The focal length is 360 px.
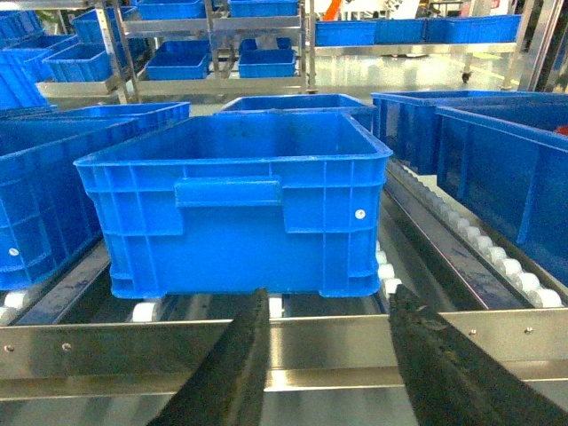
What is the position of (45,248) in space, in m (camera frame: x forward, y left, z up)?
(0.461, 0.321, -0.039)

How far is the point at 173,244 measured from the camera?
15.18 inches

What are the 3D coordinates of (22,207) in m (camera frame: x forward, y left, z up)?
(0.429, 0.327, 0.015)

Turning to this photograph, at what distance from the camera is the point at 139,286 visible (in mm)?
406

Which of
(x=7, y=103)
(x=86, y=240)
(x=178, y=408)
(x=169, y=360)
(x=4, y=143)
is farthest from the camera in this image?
(x=7, y=103)

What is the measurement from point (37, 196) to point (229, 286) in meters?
0.279

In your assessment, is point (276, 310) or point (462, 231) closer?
point (276, 310)

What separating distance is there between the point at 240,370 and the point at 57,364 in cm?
38.8

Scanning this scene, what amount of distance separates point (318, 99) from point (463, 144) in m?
0.627

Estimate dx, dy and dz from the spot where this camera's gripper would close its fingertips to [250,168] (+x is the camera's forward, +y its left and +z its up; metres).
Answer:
(0.236, 0.047, 0.071)

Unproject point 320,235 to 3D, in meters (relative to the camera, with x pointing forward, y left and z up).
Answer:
(0.369, -0.031, -0.017)

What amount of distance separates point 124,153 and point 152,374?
0.255 metres

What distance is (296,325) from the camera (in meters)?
0.345

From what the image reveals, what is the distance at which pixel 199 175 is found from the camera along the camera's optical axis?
0.344 m

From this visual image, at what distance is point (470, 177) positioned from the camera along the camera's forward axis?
641 mm

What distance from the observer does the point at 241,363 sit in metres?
0.070

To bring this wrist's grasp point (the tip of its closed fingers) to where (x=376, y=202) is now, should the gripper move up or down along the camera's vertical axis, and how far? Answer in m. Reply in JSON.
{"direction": "up", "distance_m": 0.040}

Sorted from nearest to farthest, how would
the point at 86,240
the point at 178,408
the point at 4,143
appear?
the point at 178,408 → the point at 86,240 → the point at 4,143

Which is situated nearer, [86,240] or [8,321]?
[8,321]

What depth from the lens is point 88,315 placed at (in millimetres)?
393

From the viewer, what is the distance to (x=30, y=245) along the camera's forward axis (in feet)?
1.453

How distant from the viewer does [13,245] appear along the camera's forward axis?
0.425 metres

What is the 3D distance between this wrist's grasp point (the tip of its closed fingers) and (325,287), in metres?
0.299

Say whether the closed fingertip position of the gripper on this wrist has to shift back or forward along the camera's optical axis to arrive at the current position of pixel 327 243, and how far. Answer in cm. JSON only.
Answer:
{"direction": "forward", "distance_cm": 27.1}

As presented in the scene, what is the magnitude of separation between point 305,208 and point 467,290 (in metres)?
0.212

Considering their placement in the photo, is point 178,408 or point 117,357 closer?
point 178,408

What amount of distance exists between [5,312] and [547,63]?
4.125ft
